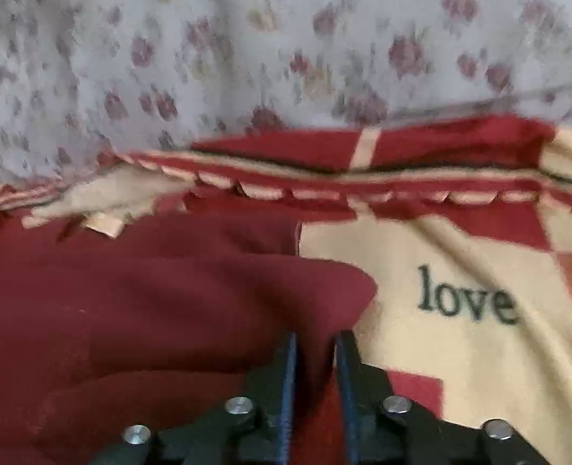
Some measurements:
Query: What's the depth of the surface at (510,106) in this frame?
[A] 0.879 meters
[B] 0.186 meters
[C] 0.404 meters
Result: [B] 0.186 meters
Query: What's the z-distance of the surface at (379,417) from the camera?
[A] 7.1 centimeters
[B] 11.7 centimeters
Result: [A] 7.1 centimeters
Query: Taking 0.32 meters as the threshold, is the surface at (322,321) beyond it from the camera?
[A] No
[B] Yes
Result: [A] No
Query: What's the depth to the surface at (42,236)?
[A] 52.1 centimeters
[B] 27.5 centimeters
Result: [B] 27.5 centimeters
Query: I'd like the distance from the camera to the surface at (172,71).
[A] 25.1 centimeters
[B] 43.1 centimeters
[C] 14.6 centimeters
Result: [A] 25.1 centimeters
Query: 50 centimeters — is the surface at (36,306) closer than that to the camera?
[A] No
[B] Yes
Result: [B] Yes
